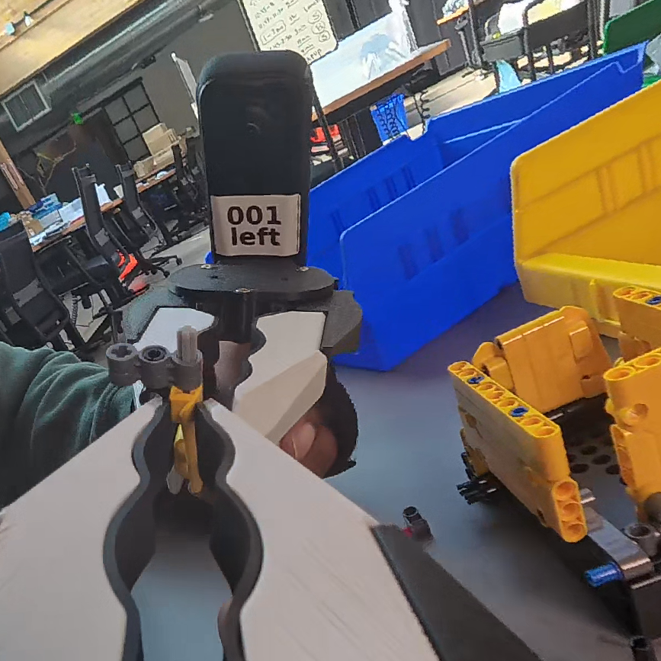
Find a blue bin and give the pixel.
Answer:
(450, 239)

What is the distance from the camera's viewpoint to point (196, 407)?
13.4 centimetres

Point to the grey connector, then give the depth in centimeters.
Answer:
(149, 362), 13.7 centimeters

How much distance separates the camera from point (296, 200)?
28.6cm

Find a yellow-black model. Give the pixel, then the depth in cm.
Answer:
[647, 469], 20.3 cm

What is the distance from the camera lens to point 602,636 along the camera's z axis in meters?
0.208

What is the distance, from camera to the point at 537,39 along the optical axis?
2473mm

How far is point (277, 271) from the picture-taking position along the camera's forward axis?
28.7 centimetres
